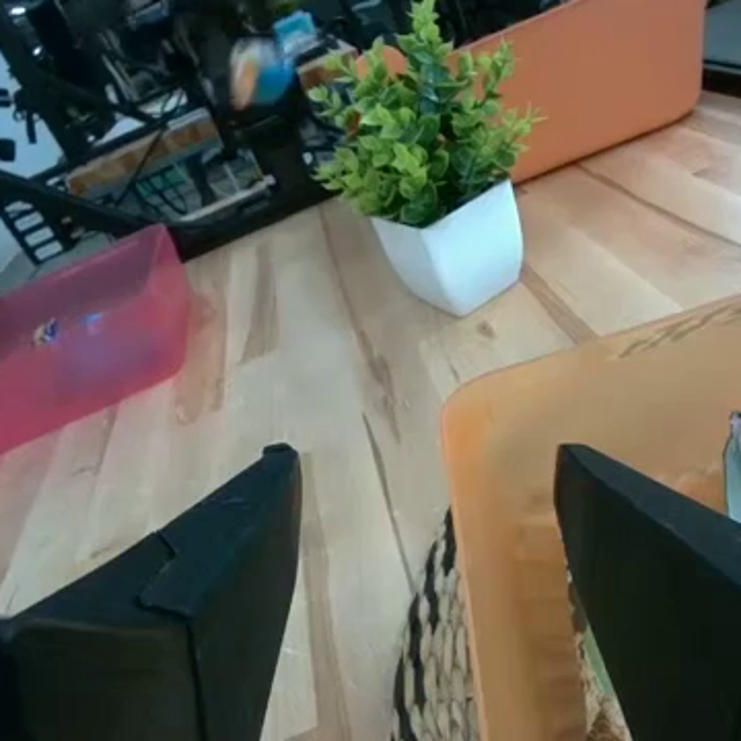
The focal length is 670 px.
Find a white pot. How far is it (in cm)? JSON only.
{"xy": [453, 258], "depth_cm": 38.4}
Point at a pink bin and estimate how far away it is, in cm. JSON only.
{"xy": [68, 342], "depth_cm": 47.1}
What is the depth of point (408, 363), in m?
0.397
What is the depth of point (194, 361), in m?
0.512
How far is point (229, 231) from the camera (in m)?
0.718
